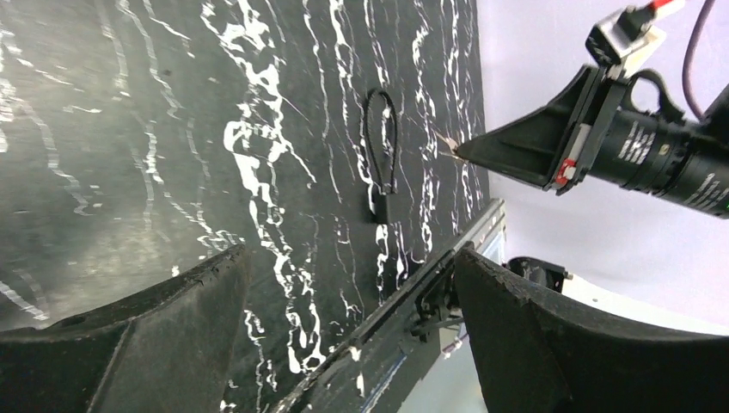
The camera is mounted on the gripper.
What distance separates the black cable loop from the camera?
41.1cm.

